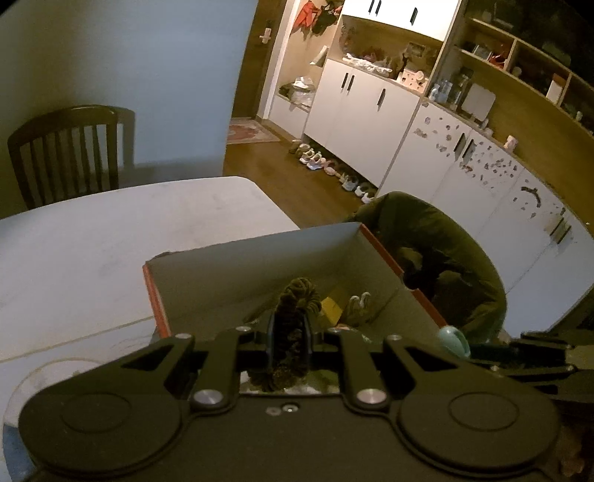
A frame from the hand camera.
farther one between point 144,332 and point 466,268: point 466,268
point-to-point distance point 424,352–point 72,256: 426 millimetres
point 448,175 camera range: 1510 millimetres
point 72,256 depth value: 304 millimetres
